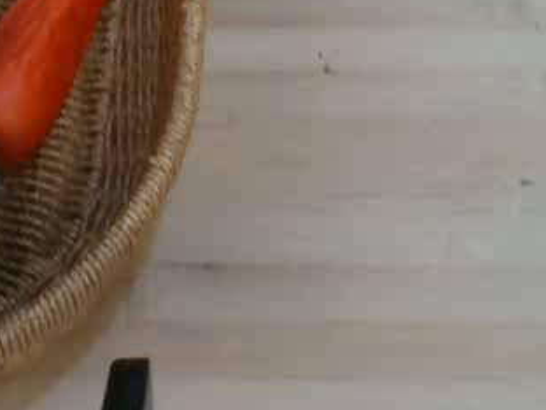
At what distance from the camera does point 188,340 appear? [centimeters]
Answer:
Around 43.4 centimeters.
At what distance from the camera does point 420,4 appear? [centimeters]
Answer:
Around 50.7 centimeters.
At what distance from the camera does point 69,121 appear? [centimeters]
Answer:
Around 45.6 centimeters.
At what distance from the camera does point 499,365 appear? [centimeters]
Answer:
Around 43.0 centimeters.
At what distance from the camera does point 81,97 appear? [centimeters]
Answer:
Around 46.2 centimeters.
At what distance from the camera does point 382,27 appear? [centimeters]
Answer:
Around 50.2 centimeters.
